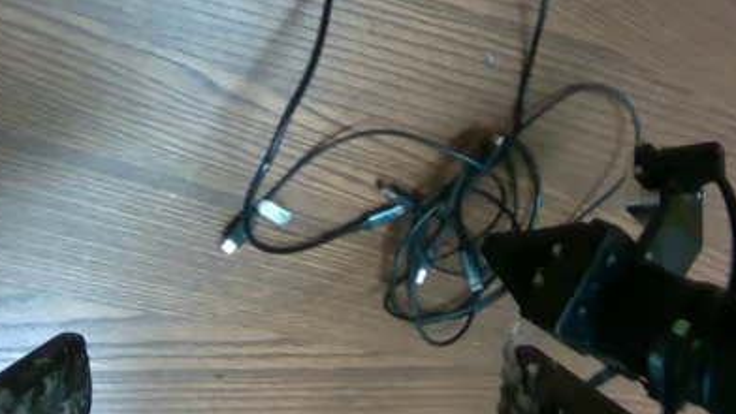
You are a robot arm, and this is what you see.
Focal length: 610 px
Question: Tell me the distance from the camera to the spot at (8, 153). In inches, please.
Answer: Roughly 12.6 in.

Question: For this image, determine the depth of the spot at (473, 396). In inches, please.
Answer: Roughly 21.5 in.

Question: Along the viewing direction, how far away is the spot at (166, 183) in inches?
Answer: Roughly 14.5 in.

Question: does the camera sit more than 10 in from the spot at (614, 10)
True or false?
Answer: True.

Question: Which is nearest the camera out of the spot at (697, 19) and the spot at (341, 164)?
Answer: The spot at (341, 164).

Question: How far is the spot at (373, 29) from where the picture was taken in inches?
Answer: Roughly 15.6 in.

